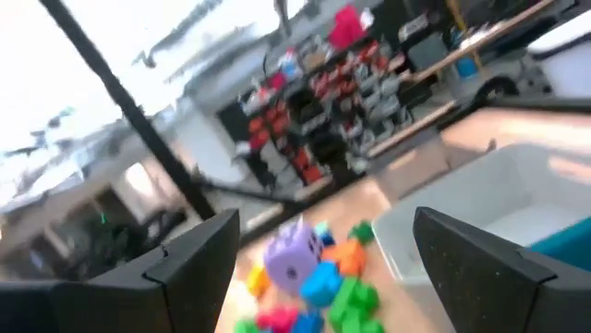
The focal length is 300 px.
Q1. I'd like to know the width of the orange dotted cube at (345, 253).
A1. 0.063 m.

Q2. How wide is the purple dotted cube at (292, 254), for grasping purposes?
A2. 0.083 m.

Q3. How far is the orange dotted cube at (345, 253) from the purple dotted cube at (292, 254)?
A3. 0.079 m.

